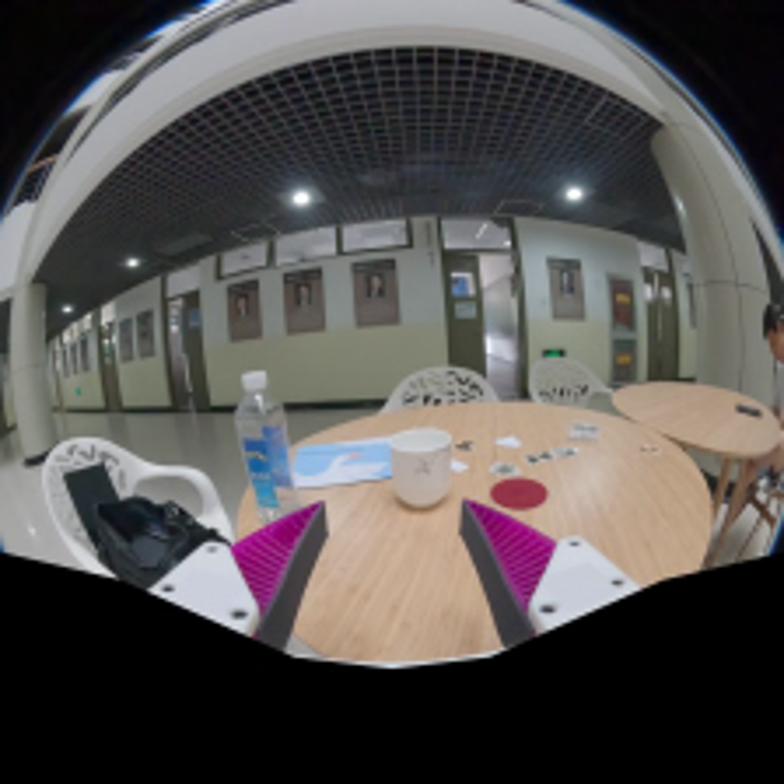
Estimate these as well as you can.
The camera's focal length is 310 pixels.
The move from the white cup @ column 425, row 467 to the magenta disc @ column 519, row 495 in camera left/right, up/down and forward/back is 151 mm right, 59 mm down and 29 mm forward.
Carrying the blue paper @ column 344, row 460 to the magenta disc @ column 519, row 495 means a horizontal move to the right in the frame.
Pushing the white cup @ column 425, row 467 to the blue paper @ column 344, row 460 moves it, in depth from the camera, farther
